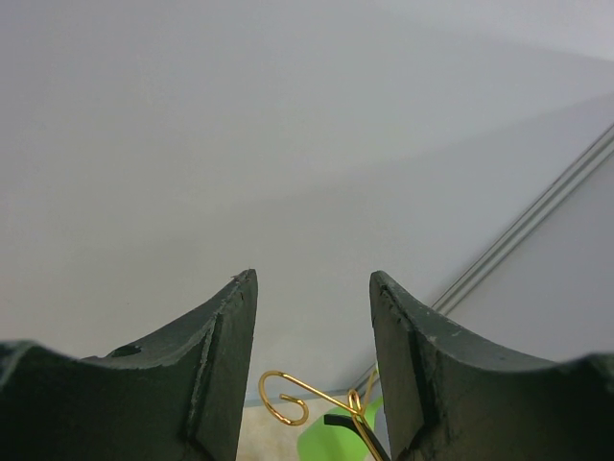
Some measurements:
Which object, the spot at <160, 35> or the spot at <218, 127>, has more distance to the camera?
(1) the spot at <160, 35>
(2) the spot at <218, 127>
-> 2
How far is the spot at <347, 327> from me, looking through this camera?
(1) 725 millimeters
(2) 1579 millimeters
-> 1
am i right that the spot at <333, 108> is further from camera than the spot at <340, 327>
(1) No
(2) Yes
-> 1
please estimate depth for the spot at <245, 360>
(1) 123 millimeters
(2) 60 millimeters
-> 1
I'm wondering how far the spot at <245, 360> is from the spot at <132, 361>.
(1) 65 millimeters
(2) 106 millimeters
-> 1
